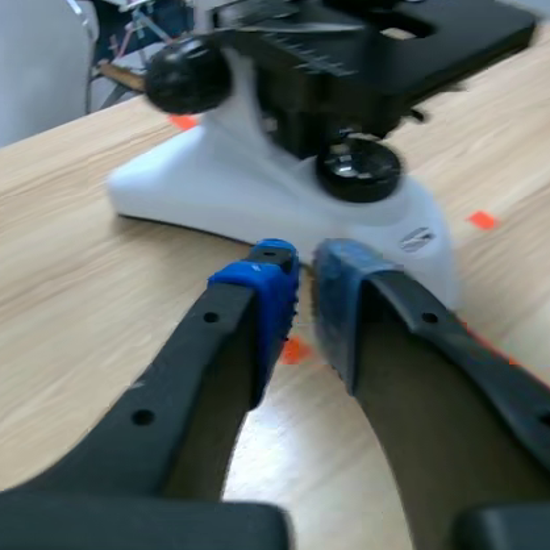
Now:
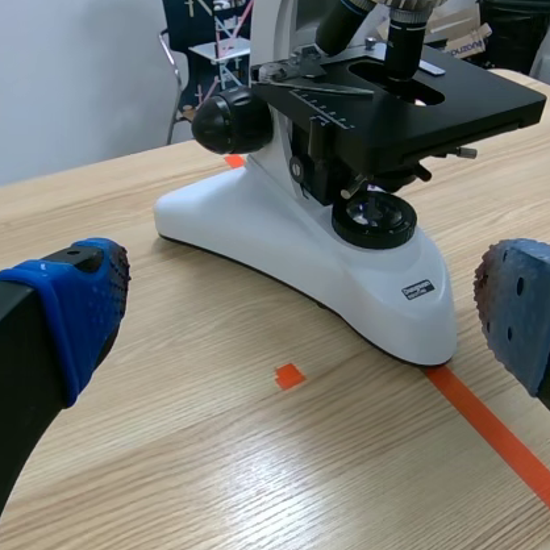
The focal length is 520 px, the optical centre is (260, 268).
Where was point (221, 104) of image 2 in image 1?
[172, 58]
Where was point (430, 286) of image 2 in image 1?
[431, 234]
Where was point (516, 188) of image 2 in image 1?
[477, 115]
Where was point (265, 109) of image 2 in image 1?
[220, 60]
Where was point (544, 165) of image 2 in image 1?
[498, 87]
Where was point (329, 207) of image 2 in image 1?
[307, 161]
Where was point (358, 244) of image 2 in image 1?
[348, 198]
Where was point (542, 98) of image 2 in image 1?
[533, 19]
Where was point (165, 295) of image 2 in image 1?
[138, 281]
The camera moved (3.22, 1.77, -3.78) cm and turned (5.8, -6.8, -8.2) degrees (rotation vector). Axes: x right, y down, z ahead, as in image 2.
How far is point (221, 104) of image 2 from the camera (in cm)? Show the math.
Same point in image 1: (172, 58)
Lens distortion: small
Corrected for the turn = (172, 58) rotated by (-5.8, 6.8, 8.2) degrees = (262, 113)
Parallax in x = 262 - 221 = 41 px
Pixels from centre = 262 - 260 = 2 px
Depth = (focal length · move right - pixels from centre · move ahead) / parallax = (520 · 3.22 - 2 · (-3.78)) / 41 = (1674.4 - (-7.56)) / 41 = 1681.96 / 41 = 41.0 cm
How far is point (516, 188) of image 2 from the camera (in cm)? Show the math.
Same point in image 1: (477, 115)
Lens distortion: small
Corrected for the turn = (477, 115) rotated by (-5.8, 6.8, 8.2) degrees = (565, 201)
Parallax in x = 565 - 516 = 49 px
Pixels from centre = 565 - 260 = 305 px
Depth = (focal length · move right - pixels from centre · move ahead) / parallax = (520 · 3.22 - 305 · (-3.78)) / 49 = (1674.4 - (-1152.9)) / 49 = 2827.3 / 49 = 57.7 cm
